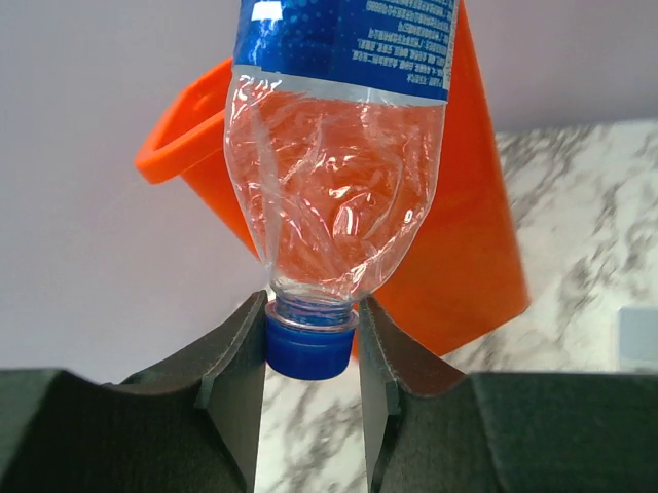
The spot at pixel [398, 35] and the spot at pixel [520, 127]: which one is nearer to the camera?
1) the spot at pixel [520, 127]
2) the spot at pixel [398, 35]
2
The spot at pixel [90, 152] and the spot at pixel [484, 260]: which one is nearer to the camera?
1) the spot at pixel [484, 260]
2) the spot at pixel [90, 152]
1
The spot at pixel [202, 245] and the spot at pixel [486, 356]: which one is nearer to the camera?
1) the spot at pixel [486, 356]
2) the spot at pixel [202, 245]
1
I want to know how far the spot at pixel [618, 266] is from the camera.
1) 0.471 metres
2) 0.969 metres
1
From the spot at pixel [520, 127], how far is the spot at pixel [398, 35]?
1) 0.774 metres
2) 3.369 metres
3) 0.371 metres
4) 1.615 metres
1
